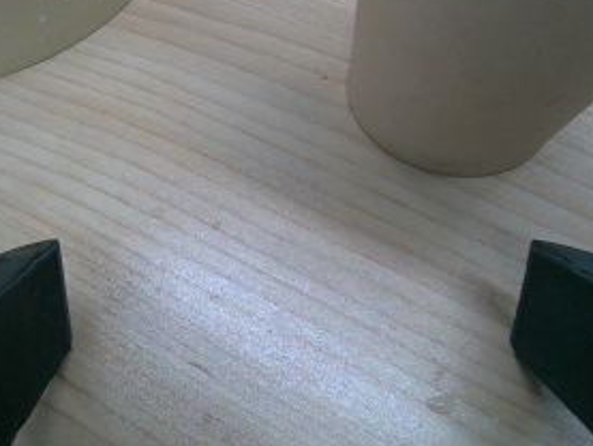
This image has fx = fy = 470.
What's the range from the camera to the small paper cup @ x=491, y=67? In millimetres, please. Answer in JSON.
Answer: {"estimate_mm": 85}
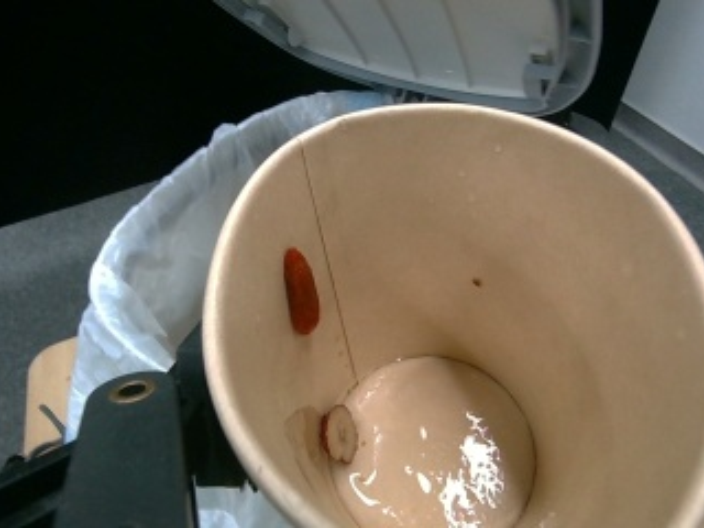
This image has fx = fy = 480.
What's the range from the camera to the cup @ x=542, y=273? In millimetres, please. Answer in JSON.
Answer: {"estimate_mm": 113}
